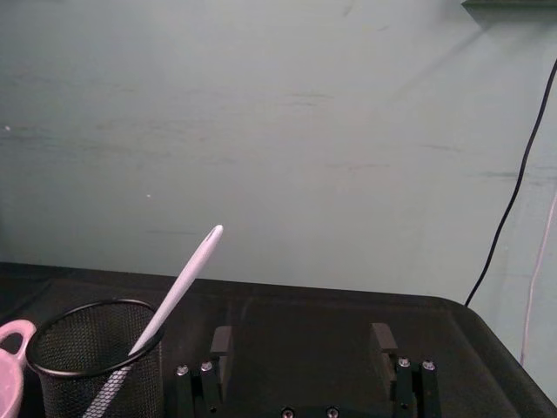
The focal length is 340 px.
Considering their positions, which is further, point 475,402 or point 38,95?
point 38,95

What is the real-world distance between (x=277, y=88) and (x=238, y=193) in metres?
0.250

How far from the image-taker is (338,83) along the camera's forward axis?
722mm

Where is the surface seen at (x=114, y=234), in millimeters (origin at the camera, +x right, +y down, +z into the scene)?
(-408, 62, 852)

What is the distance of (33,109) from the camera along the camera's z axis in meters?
0.771

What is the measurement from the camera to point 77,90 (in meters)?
0.753

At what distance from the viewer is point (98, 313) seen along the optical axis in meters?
0.282

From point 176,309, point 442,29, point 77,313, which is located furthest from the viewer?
point 442,29

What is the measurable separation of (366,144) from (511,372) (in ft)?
1.638

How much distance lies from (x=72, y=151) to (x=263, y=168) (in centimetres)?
44.9

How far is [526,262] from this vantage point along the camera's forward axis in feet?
2.702

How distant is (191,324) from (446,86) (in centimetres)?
67.6

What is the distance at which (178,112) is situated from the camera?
75.6 centimetres

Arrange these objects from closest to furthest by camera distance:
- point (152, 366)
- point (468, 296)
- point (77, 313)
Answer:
point (152, 366), point (77, 313), point (468, 296)

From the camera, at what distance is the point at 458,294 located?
0.862 meters

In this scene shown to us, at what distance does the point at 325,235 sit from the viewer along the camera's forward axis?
0.826m

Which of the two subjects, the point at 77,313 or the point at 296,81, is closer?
the point at 77,313

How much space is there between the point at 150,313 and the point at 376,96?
2.082ft

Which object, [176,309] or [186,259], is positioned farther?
[186,259]

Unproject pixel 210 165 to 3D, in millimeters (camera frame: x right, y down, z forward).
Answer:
(-156, -101, 788)

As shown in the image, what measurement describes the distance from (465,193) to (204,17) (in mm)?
684

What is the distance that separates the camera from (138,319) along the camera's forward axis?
0.941 ft

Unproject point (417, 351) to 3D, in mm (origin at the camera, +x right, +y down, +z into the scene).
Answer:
(168, 171, 411)
